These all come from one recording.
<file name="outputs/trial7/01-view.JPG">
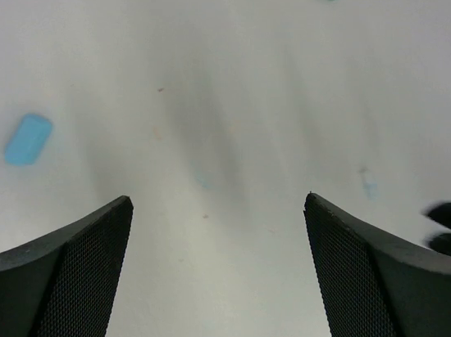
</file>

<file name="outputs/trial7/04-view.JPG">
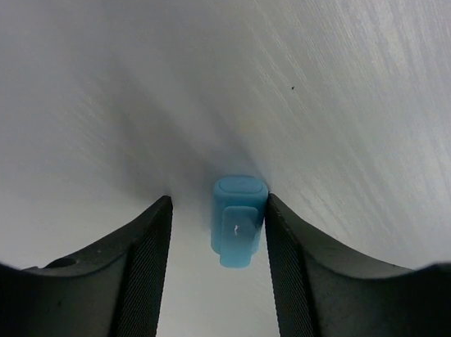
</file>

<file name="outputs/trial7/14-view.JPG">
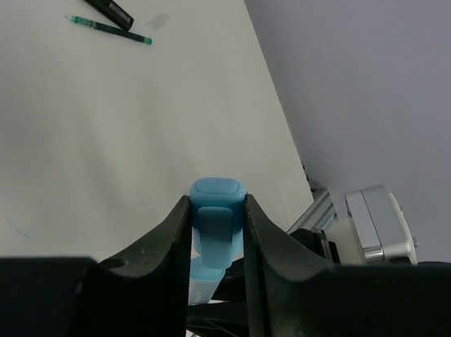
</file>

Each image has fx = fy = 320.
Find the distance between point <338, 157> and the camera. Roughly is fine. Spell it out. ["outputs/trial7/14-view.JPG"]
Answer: Seventy-five centimetres.
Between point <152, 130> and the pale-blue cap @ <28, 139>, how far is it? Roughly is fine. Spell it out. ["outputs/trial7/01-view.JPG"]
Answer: Eleven centimetres.
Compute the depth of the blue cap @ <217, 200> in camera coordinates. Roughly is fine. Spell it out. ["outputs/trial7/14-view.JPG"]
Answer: Thirteen centimetres.
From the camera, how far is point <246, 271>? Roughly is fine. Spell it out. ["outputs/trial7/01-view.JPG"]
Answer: Thirty-four centimetres.
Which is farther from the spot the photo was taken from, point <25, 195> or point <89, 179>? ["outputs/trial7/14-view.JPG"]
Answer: Point <89, 179>.
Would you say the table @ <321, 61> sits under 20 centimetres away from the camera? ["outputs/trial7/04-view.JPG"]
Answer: Yes.
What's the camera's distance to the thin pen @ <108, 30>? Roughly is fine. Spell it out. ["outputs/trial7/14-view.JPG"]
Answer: Forty-two centimetres.
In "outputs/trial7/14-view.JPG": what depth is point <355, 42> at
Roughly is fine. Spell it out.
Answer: Sixty-three centimetres.
